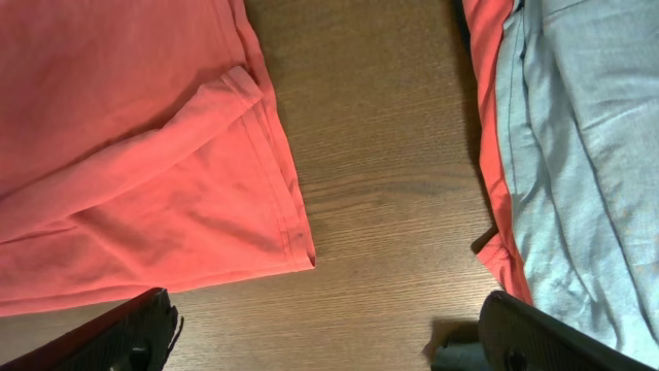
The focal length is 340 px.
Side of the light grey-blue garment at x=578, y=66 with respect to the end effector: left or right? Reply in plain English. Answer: Easy: right.
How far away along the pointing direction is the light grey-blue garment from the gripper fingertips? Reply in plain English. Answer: It's 0.133 m.
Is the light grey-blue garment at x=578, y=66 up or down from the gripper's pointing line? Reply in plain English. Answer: Go up.
